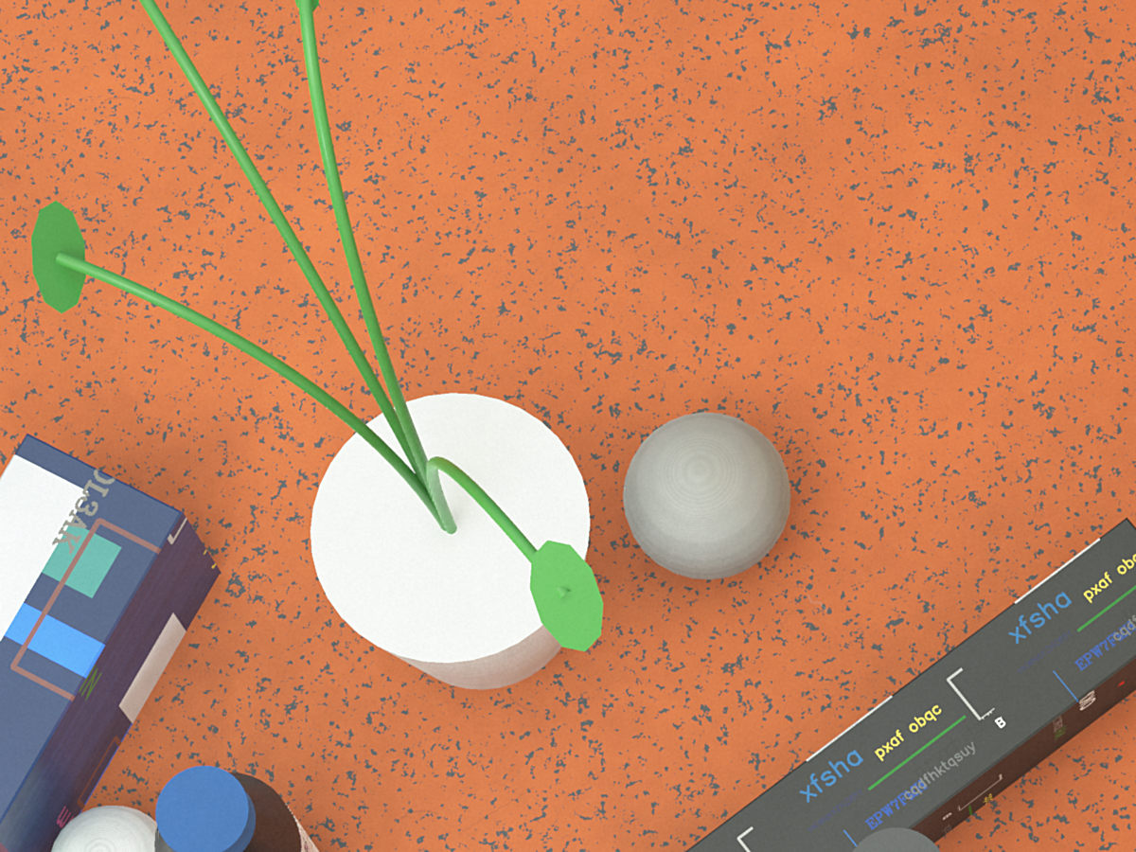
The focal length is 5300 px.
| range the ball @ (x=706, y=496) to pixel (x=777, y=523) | 0.1 feet |
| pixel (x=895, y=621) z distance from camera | 5.9 feet |
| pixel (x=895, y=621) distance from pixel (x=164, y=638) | 0.8 feet |
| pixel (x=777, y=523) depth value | 5.9 feet |
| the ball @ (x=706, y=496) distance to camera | 5.8 feet |
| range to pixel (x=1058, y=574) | 5.8 feet |
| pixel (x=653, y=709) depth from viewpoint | 5.9 feet |
